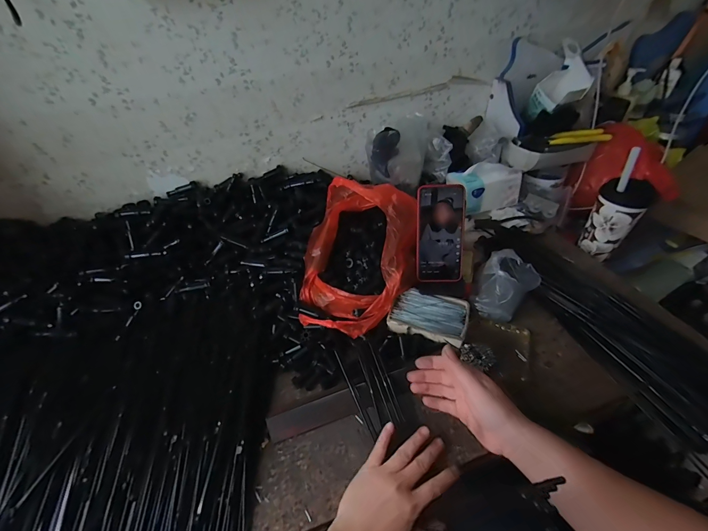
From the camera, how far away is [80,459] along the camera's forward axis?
0.390 metres

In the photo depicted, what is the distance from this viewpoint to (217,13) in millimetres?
553

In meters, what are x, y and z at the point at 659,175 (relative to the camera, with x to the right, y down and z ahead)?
(0.666, -0.197, 0.687)

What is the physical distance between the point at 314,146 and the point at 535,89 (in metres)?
0.562

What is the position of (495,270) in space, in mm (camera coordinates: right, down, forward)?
(243, 8, 543)

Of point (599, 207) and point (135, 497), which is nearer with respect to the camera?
point (135, 497)

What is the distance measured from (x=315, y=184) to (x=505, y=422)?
591 mm

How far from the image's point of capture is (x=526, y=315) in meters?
0.553

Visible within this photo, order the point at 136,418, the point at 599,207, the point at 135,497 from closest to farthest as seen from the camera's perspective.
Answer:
the point at 135,497, the point at 136,418, the point at 599,207

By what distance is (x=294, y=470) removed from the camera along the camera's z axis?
1.343 ft

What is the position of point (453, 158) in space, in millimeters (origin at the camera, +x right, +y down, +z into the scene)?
(236, -252, 745)

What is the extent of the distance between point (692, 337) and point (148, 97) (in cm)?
102.6

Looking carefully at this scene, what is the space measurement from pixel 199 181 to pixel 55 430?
514 millimetres

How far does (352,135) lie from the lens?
2.512 ft

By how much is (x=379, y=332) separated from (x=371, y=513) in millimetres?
247

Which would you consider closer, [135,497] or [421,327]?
[135,497]

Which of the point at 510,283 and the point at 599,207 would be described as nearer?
the point at 510,283

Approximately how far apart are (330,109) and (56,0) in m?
0.466

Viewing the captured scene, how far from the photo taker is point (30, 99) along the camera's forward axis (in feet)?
1.800

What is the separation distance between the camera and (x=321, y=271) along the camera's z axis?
57.0cm

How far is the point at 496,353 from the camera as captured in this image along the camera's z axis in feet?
1.637

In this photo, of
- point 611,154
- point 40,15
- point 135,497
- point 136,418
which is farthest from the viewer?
point 611,154

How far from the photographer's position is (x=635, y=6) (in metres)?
0.783
